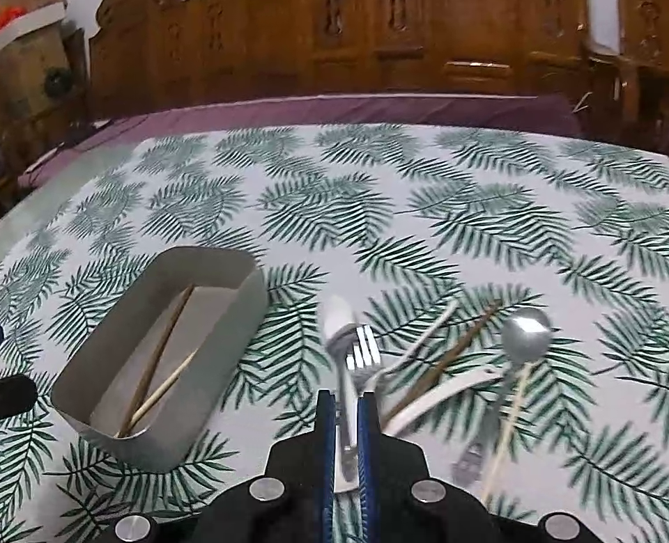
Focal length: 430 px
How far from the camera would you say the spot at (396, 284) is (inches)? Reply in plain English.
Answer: Looks like 16.1 in.
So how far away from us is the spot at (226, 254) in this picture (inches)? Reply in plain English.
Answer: Close to 16.0 in.
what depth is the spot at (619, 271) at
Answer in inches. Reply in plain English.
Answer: It's about 14.7 in away.
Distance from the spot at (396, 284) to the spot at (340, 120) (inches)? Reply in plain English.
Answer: Roughly 33.3 in in a straight line.
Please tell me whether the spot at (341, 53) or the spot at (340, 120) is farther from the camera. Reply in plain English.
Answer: The spot at (341, 53), it's more distant.
